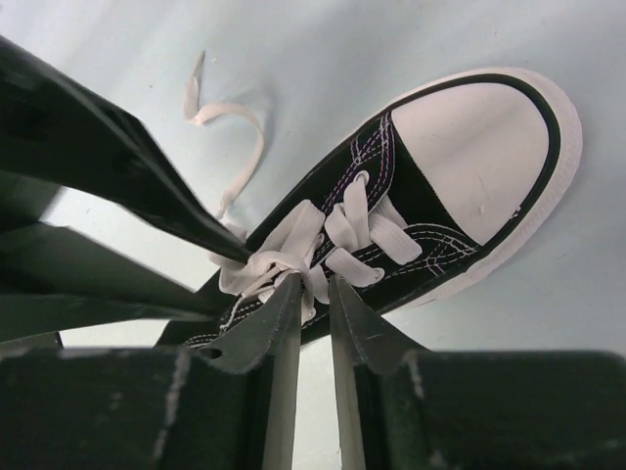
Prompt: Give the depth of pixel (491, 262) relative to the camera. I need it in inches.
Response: approximately 5.9 in

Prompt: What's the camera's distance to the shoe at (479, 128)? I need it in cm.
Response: approximately 14.0 cm

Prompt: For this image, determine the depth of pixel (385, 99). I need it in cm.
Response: approximately 20.2 cm

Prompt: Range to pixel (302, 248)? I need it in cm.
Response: approximately 16.1 cm

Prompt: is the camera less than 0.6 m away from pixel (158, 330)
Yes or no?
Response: yes

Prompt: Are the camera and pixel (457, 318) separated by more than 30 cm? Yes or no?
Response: no

